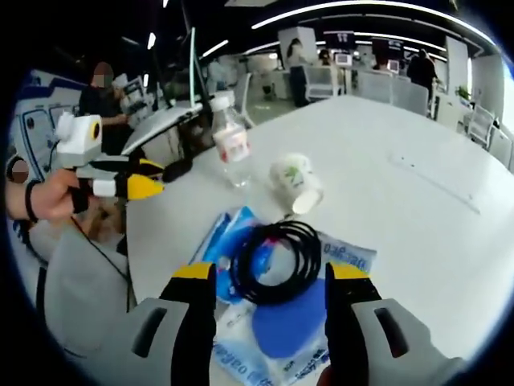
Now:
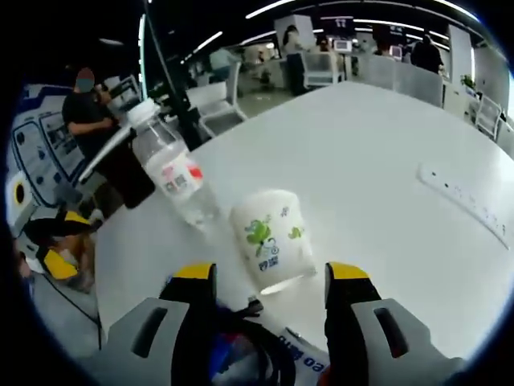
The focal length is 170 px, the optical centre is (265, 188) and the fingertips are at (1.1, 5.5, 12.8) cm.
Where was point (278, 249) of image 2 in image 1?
[303, 177]
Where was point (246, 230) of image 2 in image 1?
[284, 171]
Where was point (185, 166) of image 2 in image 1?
[244, 139]
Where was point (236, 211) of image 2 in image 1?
[276, 164]
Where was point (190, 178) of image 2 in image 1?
[245, 147]
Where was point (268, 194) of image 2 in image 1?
[294, 157]
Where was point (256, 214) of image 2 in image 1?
[289, 164]
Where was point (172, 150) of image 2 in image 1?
[238, 127]
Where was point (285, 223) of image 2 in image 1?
[305, 168]
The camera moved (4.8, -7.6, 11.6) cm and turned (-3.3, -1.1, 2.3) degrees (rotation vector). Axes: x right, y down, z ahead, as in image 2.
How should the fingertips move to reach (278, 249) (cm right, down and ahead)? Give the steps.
Match in image 1: (303, 177)
Lens distortion: small
Corrected for the turn = (303, 177) rotated by (3.3, 1.1, -2.3) degrees = (306, 165)
Disparity in y = 165 - 249 = -84 px
Pixels from centre = 165 - 188 = -23 px
Depth = (focal length * move down - pixels from centre * move ahead) / disparity = (170 * (-7.6) - (-23) * 11.6) / (-84) = (-1292 - (-266.8)) / (-84) = -1025.2 / (-84) = 12.2 cm
Right of the camera ≈ 0.9 cm
Down from the camera ≈ 4.6 cm
From the fingertips = (right, down, depth) - fingertips = (0.9, 4.6, 12.2) - (1.1, 5.5, 12.8) = (-0.2, -0.9, -0.6) cm
Between the fingers? yes
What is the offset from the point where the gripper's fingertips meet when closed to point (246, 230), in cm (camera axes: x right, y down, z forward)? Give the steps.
Match in image 1: (284, 171)
Lens distortion: small
Corrected for the turn = (284, 171) rotated by (3.3, 1.1, -2.3) degrees = (287, 160)
Disparity in y = 160 - 230 = -70 px
Pixels from centre = 160 - 188 = -28 px
Depth = (focal length * move down - pixels from centre * move ahead) / disparity = (170 * (-7.6) - (-28) * 11.6) / (-70) = (-1292 - (-324.8)) / (-70) = -967.2 / (-70) = 13.8 cm
Right of the camera = (x - centre x) * depth / focal length = (246 - 265) * 13.8 / 170 = -1.5 cm
Down from the camera = (y - centre y) * depth / focal length = (230 - 188) * 13.8 / 170 = 3.4 cm
From the fingertips = (right, down, depth) - fingertips = (-1.5, 3.4, 13.8) - (1.1, 5.5, 12.8) = (-2.6, -2.1, 1.0) cm
Between the fingers? no
